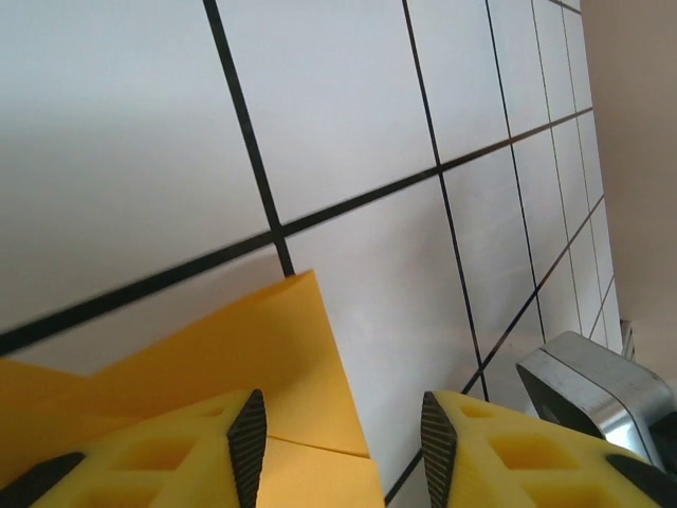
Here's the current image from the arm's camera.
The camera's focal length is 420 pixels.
### Which is closer: the spot at [500, 428], the grey metal block located at [592, 392]? Format: JSON
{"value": "spot at [500, 428]"}

### Which is farther out, the spot at [453, 362] or the spot at [69, 146]? Format: JSON
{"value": "spot at [453, 362]"}

### Camera-wise, the spot at [507, 453] or the spot at [298, 48], which is closer? Format: JSON
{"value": "spot at [507, 453]"}

### Kindly provide the distance between the grey metal block located at [592, 392] and the spot at [69, 146]. Answer in cm. Format: JSON
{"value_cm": 14.3}

### is the spot at [44, 297] further away than 4 centimeters from cam
Format: JSON
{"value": true}

### How far back from the lens is the spot at [31, 482] (cm)? Format: JSON
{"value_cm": 5.8}

